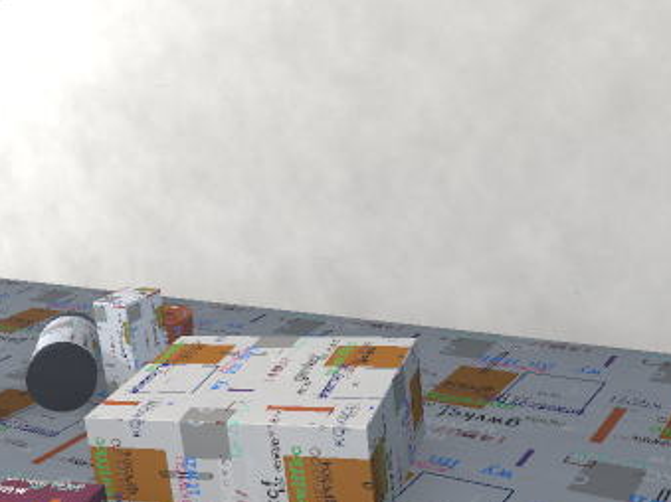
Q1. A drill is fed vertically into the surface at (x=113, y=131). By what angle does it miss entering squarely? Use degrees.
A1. 90°

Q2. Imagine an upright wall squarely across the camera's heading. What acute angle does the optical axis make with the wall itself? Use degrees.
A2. 75°

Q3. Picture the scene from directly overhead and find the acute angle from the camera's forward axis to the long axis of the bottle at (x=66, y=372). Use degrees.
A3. 8°

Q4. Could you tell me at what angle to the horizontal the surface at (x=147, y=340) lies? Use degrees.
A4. 90°

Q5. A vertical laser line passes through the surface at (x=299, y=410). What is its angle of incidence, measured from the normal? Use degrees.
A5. 0°

